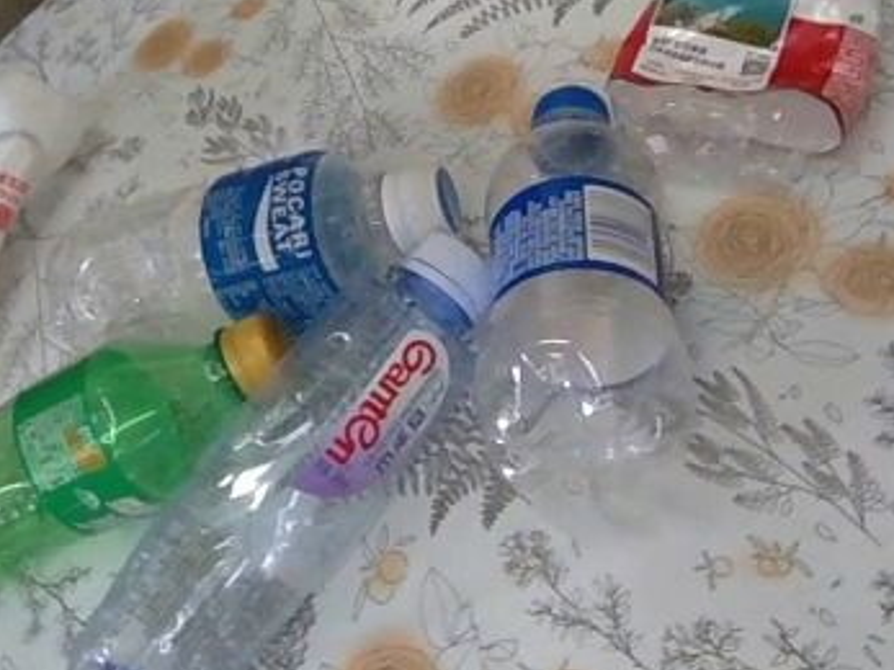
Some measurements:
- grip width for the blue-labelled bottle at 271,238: 5.4 centimetres.
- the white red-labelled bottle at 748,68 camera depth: 34.7 centimetres.
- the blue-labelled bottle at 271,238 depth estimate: 35.8 centimetres.
